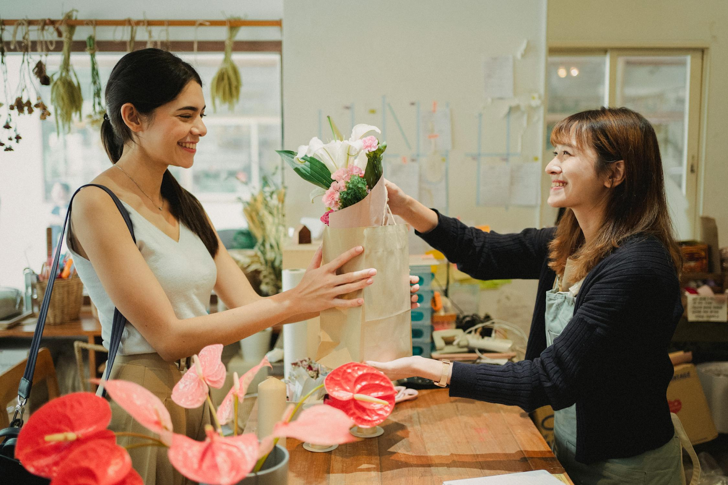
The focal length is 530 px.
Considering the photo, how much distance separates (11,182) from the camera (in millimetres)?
3832

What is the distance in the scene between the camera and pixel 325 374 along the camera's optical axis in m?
1.62

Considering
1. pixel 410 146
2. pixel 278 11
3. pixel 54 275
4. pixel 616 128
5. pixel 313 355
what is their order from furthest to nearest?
pixel 278 11 → pixel 410 146 → pixel 313 355 → pixel 616 128 → pixel 54 275

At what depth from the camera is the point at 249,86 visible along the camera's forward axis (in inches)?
163

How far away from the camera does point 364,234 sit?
3.92 ft

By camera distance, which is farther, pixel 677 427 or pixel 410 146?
pixel 410 146

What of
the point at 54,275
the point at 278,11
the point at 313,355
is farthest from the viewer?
the point at 278,11

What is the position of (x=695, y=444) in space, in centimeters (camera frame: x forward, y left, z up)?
(286, -180, -110)

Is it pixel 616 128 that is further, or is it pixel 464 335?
pixel 464 335

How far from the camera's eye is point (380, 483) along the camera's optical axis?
47.6 inches

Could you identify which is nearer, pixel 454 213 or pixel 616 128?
pixel 616 128

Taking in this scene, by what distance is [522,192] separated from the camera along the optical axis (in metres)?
3.00

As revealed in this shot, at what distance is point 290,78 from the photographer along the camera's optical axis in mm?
2875

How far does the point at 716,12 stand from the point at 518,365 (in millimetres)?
3442

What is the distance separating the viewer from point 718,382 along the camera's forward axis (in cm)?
296

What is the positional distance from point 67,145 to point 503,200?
3.28 metres

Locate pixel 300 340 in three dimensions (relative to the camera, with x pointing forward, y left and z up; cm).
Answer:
(199, 24, -37)

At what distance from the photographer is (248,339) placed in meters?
2.89

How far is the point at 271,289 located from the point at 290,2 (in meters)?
1.59

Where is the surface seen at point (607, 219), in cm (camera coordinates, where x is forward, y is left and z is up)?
(147, -68, 6)

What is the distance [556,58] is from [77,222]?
3.28m

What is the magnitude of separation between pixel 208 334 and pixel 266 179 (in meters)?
2.17

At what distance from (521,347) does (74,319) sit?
2.62 m
